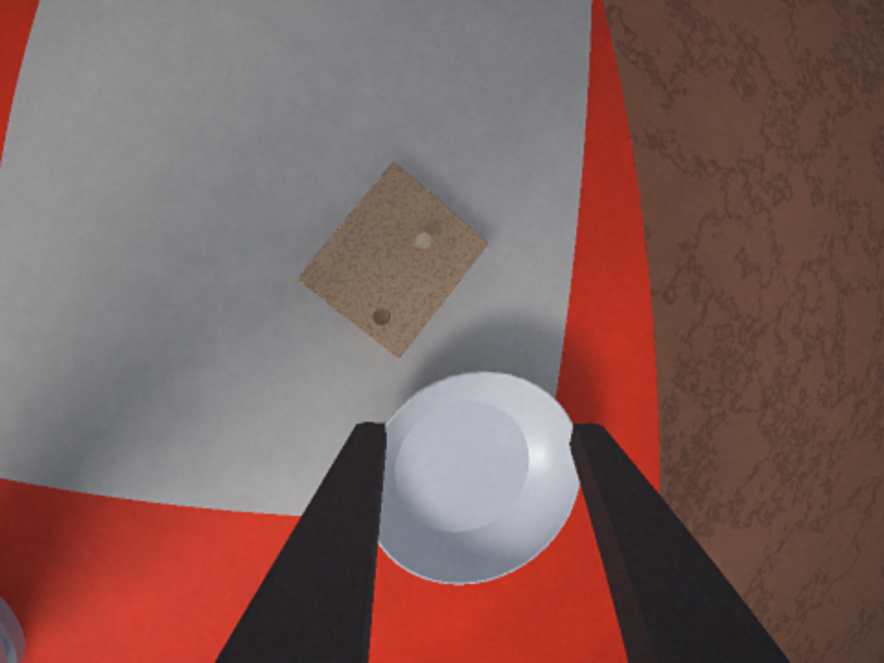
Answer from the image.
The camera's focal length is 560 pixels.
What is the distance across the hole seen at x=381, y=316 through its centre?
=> 1.0 centimeters
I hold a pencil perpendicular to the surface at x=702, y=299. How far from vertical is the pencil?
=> 0 degrees
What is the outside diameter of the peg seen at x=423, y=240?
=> 0.9 centimeters
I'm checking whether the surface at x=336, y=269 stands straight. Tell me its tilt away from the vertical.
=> 90 degrees
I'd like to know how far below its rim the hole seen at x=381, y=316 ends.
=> 0.5 centimeters
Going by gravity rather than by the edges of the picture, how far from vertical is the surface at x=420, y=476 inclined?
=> 90 degrees
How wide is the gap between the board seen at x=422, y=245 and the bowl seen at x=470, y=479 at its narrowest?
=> 2.3 centimeters
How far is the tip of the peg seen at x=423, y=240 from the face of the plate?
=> 1.1 centimeters
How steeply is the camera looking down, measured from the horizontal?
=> 74 degrees
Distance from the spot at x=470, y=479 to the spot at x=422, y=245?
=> 14.2 centimeters
